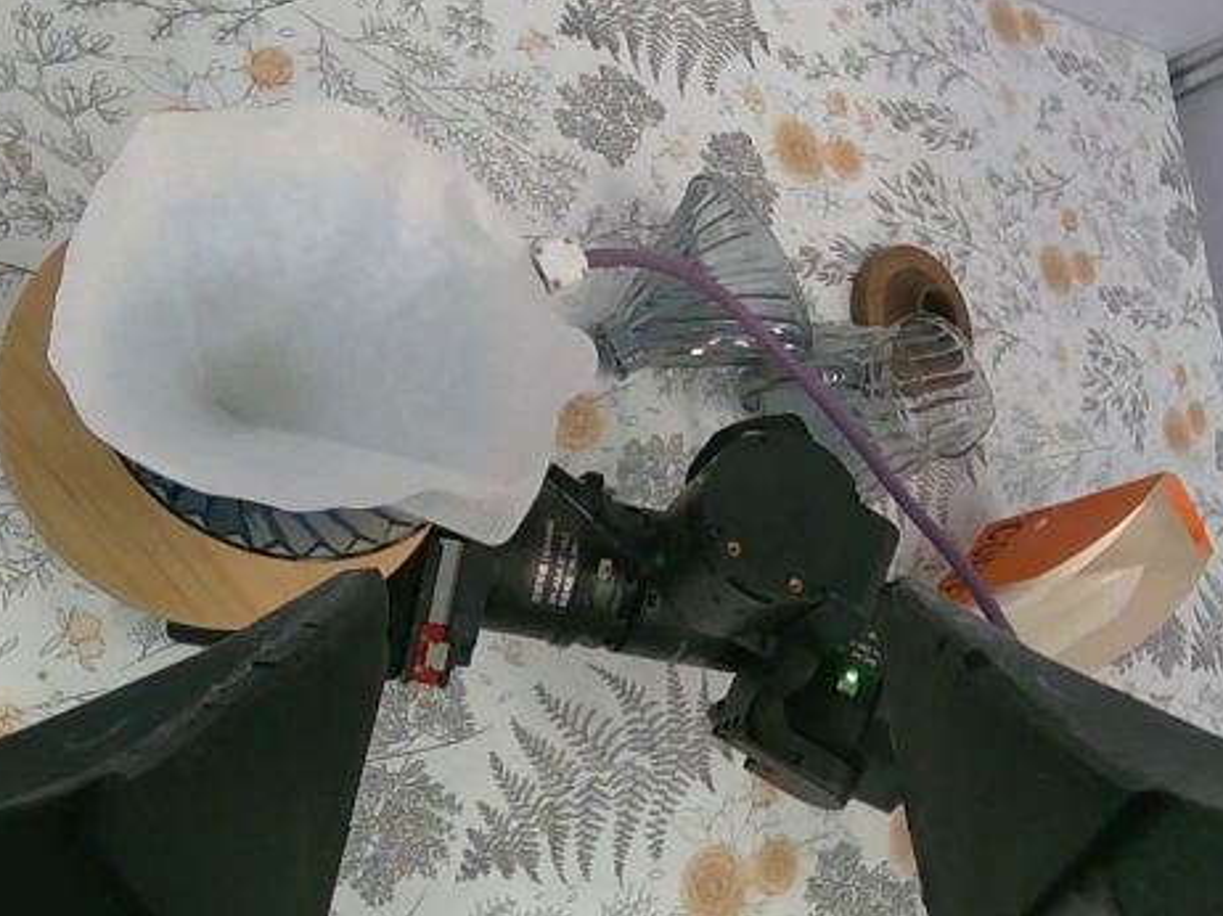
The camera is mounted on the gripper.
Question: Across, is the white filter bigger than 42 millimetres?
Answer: Yes

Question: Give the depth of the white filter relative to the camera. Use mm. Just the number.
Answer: 219

